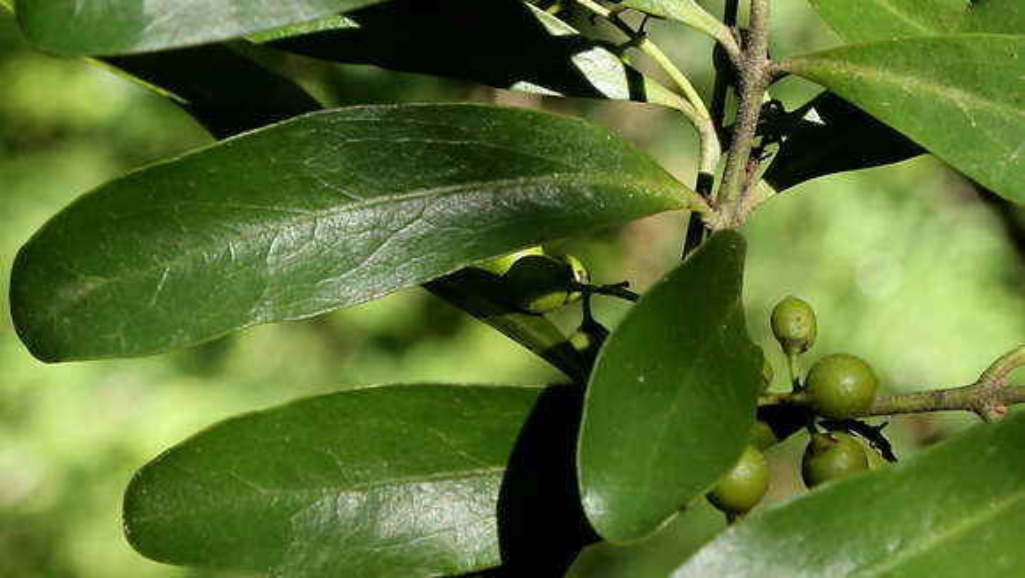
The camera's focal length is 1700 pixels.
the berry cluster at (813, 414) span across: 20 mm
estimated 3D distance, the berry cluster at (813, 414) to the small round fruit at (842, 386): 6 mm
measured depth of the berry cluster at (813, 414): 183 mm
